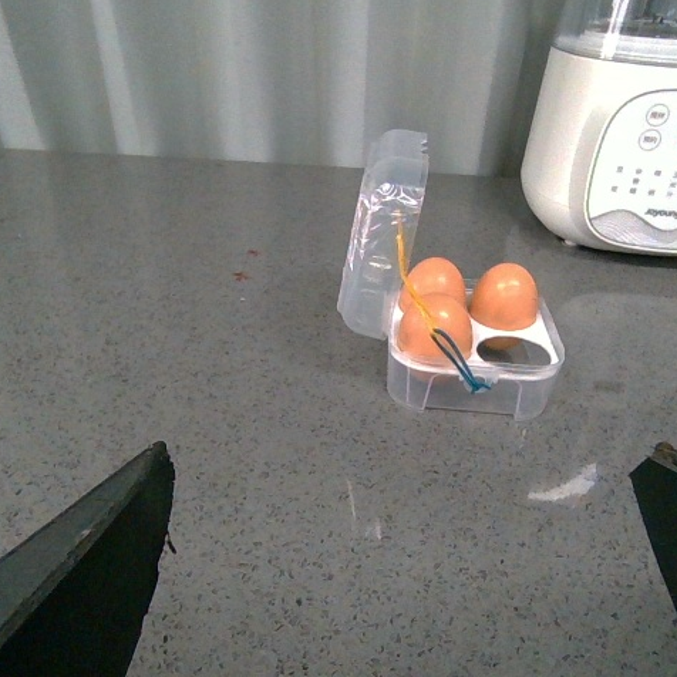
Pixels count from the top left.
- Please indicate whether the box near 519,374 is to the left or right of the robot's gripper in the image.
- right
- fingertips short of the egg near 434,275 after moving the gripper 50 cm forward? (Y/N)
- N
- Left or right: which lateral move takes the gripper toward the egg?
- right
